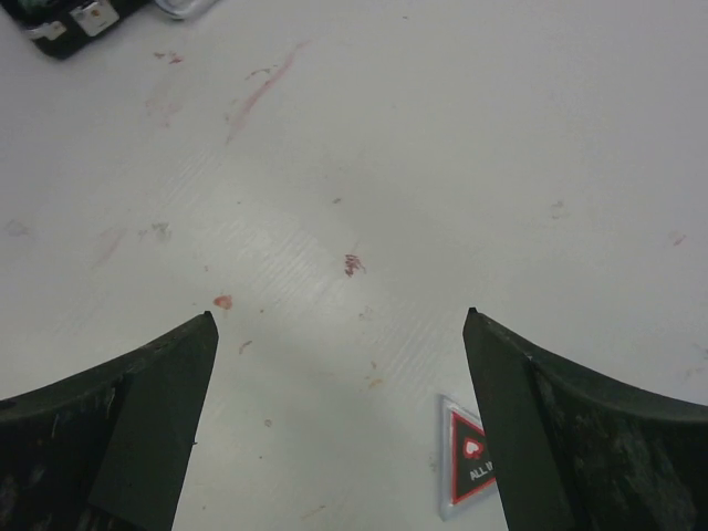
the case @ (66,22) camera range = 331 mm
depth to the dark triangular token @ (465,459) = 259 mm
deeper of the spot at (219,273) and the spot at (148,399) = the spot at (219,273)
the spot at (336,118) depth (from camera) = 334 mm
the spot at (636,138) distance from viewpoint = 322 mm
